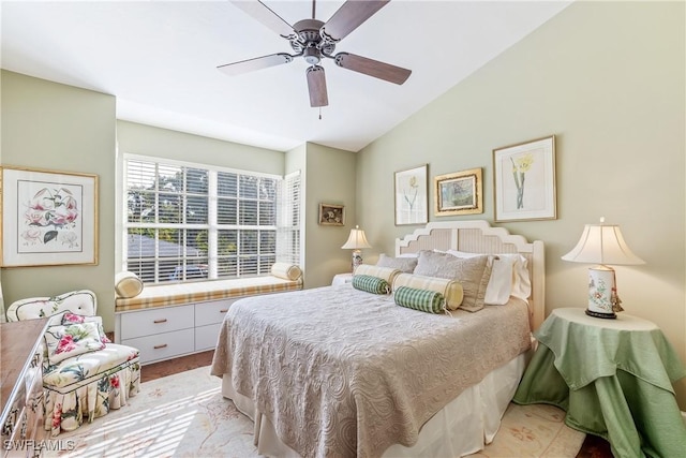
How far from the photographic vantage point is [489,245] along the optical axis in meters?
2.88

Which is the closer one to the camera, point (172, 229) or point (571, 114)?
point (571, 114)

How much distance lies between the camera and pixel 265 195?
15.0 feet

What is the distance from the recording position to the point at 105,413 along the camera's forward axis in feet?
6.83

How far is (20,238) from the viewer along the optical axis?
2.42 metres

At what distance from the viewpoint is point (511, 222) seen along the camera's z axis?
2.80m

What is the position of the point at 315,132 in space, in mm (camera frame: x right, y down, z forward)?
(-356, -1255, 3826)

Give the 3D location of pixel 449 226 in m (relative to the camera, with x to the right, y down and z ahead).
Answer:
(1.16, -0.02, 3.20)

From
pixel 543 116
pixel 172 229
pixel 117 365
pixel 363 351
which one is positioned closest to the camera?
pixel 363 351

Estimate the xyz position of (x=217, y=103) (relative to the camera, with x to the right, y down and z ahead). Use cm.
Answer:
(-131, -130, 305)

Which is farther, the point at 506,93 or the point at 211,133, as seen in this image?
the point at 211,133

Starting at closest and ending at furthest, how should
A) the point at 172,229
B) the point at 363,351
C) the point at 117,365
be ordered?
1. the point at 363,351
2. the point at 117,365
3. the point at 172,229

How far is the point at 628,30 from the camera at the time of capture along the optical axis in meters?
2.14

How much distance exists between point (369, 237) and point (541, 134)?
241 cm

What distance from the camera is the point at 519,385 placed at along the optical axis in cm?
225

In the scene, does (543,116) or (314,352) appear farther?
(543,116)

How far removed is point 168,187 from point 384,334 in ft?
11.1

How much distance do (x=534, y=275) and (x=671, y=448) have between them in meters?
1.26

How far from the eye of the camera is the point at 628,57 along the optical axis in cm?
214

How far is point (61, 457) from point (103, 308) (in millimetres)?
1344

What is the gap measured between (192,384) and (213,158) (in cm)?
279

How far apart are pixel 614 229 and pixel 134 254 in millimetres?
4557

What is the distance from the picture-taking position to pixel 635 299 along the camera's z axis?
83.8 inches
